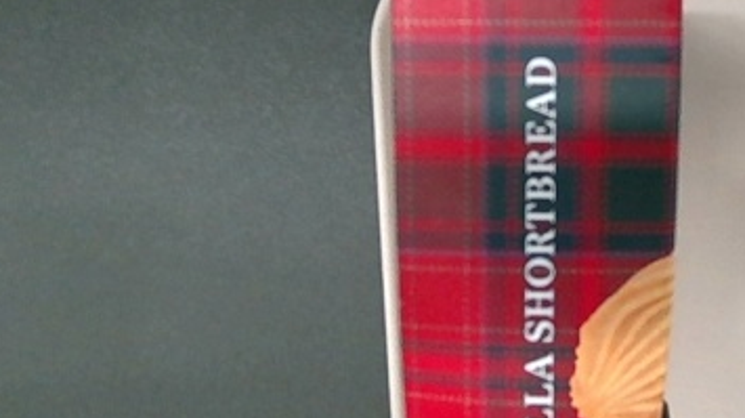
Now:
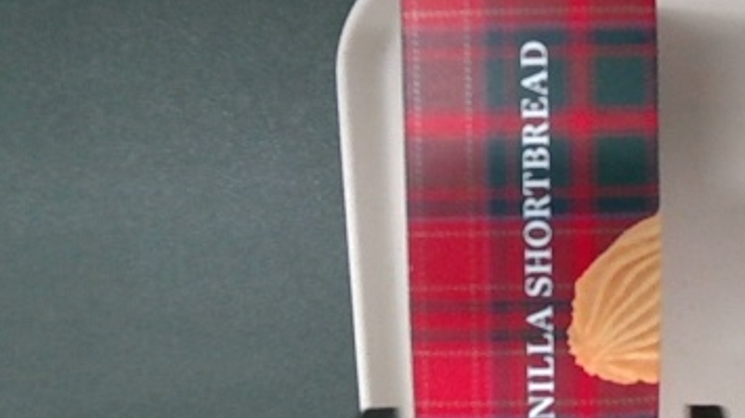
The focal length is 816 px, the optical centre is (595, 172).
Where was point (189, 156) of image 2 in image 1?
[234, 117]
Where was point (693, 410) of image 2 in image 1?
moved
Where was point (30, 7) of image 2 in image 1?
out of view
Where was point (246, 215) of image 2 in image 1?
[284, 171]
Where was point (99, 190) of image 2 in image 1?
[152, 146]
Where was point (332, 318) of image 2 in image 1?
[360, 263]
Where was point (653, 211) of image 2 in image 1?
moved
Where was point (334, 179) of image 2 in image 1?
[363, 141]
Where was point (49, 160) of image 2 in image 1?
[106, 118]
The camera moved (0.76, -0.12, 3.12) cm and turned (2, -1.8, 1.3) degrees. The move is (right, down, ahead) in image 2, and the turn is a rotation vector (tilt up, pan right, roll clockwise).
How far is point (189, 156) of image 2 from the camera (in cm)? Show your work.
Same point in image 1: (234, 117)
Lens distortion: small
With the camera's turn undone = (234, 117) rotated by (-2, 1.8, -1.3) degrees = (264, 154)
Parallax in x = 264 − 189 = 75 px
Pixels from centre = 264 − 595 = -331 px
Depth = (focal length × move right − pixels from centre × move ahead) / parallax = (816 × 0.76 − (-331) × 3.12) / 75 = (620.16 − (-1032.72)) / 75 = 1652.88 / 75 = 22.0 cm
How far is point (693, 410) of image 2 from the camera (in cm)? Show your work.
Same point in image 1: it moved, so can't triangulate
Estimated depth ≈ 15.0 cm
